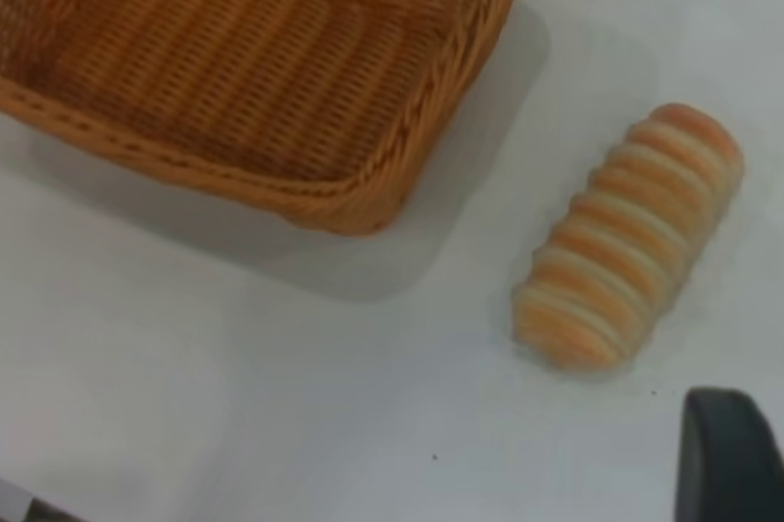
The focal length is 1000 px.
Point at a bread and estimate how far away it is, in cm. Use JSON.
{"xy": [616, 259], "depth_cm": 44.5}
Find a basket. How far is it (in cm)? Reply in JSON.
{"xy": [251, 5], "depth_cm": 58.0}
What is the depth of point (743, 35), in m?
0.552
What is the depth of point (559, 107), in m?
0.539
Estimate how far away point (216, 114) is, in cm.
54.6
